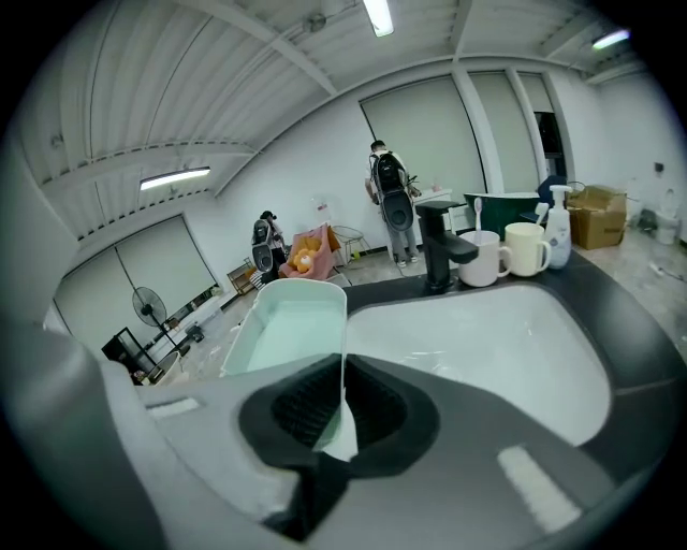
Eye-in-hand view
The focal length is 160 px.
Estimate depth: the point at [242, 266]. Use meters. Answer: Around 3.900 meters
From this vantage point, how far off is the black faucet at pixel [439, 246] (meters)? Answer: Around 0.245 meters
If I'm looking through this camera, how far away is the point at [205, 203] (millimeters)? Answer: Around 3164 millimeters
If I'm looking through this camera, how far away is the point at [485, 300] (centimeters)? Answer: Around 26.0 centimeters
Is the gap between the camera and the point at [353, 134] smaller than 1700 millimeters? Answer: No
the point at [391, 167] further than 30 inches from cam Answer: Yes
